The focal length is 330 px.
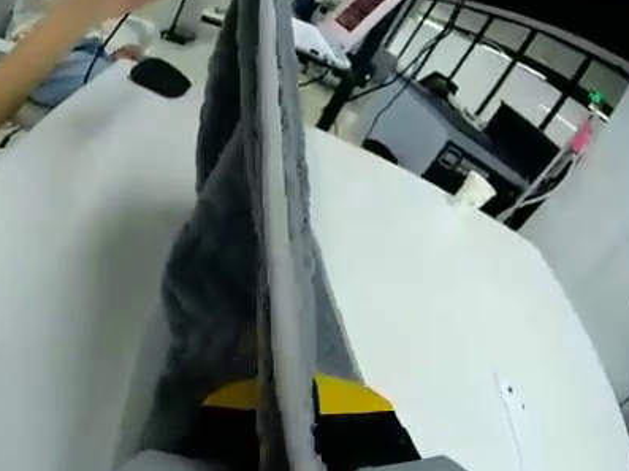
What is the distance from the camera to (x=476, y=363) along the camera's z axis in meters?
0.343

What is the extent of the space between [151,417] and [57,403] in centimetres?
5.7

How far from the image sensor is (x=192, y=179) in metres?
0.323

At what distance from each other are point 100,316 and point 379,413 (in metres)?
0.185

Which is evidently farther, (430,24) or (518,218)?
(430,24)

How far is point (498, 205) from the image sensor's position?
2397 mm

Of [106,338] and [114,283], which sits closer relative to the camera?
[106,338]

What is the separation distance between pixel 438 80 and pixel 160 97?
10.655ft

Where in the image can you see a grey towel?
[240, 208]

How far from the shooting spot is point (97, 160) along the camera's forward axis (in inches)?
10.60

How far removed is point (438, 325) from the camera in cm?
36.0

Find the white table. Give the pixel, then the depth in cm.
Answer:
[34, 305], 15.6 cm

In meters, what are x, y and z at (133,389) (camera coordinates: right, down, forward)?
(-0.105, 0.093, 0.163)

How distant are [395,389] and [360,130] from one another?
9.454 ft

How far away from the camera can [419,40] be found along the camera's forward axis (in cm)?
516.6

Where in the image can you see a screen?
[374, 2]

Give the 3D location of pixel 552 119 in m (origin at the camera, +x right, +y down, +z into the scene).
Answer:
(2.696, -1.251, 2.897)

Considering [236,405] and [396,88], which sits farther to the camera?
[396,88]

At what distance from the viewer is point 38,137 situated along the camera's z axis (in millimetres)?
243

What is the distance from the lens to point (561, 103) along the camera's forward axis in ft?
9.145
